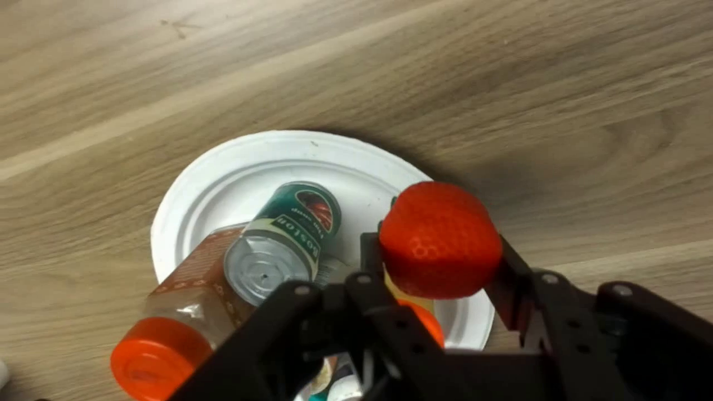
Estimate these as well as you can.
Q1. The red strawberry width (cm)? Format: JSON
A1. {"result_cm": 4.3}

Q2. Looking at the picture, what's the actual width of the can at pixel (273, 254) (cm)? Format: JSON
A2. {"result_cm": 4.0}

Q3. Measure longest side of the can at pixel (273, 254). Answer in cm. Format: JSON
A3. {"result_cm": 7.8}

